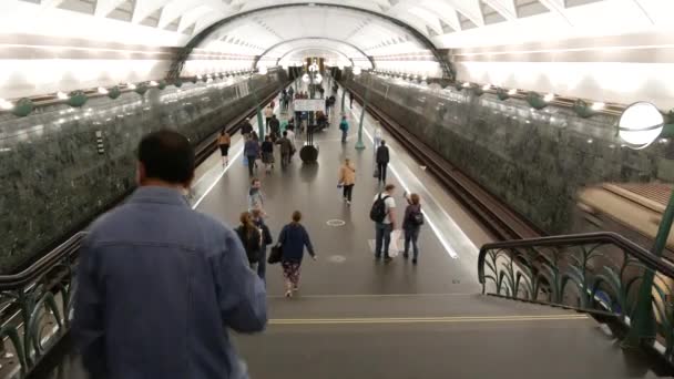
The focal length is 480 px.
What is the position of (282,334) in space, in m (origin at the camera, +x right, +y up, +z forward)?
(-0.39, -1.03, 3.37)

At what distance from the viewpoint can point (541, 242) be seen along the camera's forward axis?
4680 millimetres

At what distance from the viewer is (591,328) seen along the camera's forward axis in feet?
10.5

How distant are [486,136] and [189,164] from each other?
13.4 meters

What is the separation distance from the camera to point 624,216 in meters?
5.70

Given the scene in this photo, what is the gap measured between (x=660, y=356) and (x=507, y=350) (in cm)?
82

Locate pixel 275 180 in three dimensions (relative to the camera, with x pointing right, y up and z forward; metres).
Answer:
(-1.63, 0.25, 12.63)

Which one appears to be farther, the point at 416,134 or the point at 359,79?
the point at 359,79

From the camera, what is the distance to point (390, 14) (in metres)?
27.3

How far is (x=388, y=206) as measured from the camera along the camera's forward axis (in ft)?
23.9

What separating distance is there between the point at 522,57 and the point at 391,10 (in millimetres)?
12734

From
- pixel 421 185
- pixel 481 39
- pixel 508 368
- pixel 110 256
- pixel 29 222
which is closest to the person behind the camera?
pixel 110 256

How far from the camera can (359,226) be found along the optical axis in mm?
9141

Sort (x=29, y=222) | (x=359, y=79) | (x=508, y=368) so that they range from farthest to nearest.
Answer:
(x=359, y=79) > (x=29, y=222) > (x=508, y=368)

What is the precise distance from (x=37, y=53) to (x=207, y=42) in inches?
708

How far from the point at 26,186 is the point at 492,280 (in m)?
7.92

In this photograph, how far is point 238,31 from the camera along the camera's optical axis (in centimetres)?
3609

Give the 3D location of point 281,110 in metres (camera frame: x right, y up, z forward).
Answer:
(-3.33, 4.71, 28.27)

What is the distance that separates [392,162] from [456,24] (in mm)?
8804

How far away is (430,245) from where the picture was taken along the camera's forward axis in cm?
834

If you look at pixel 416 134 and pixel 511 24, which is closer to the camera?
pixel 511 24

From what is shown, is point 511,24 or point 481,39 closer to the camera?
point 511,24

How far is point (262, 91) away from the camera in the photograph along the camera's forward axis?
46969 millimetres
